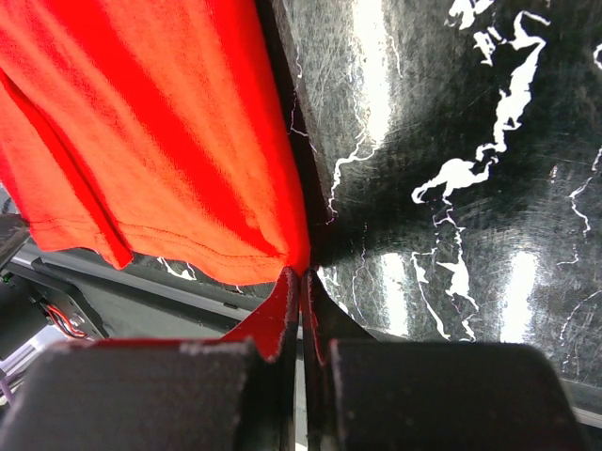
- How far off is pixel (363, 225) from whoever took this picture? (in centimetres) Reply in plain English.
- In camera coordinates, pixel (363, 225) has a depth of 13 centimetres.
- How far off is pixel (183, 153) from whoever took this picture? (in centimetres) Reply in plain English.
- In camera coordinates, pixel (183, 153) has a depth of 14 centimetres.
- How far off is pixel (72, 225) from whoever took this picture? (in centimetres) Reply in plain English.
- In camera coordinates, pixel (72, 225) has a depth of 22 centimetres.
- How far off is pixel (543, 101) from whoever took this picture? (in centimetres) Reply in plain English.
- In camera coordinates, pixel (543, 101) has a depth of 8 centimetres.
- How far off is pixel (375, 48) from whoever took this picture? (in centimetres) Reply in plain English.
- In camera coordinates, pixel (375, 48) has a depth of 9 centimetres.
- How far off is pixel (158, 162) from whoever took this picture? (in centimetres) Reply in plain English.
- In camera coordinates, pixel (158, 162) has a depth of 15 centimetres.
